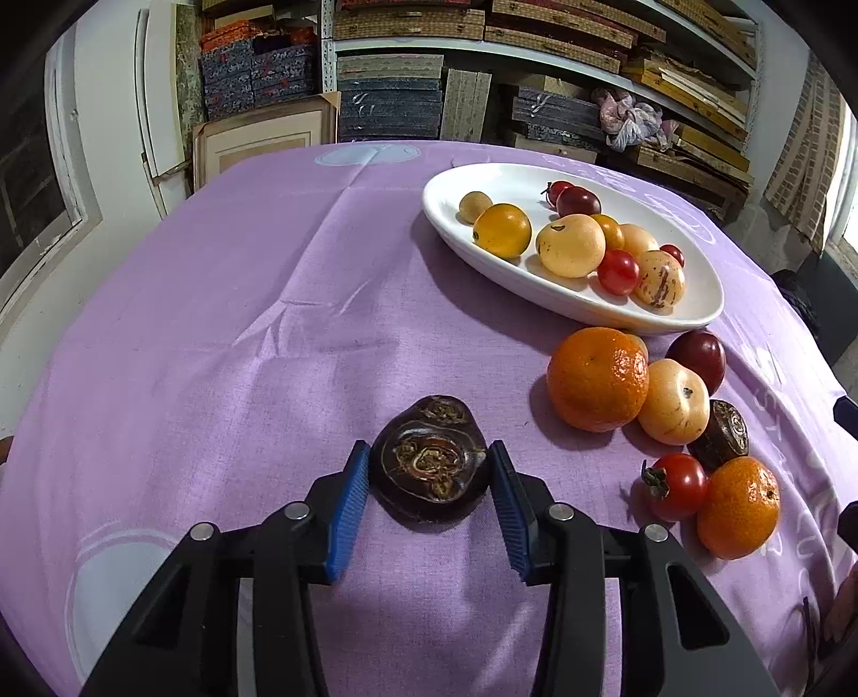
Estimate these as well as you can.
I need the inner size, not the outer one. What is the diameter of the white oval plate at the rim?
around 24.8 cm
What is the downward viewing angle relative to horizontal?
around 47 degrees
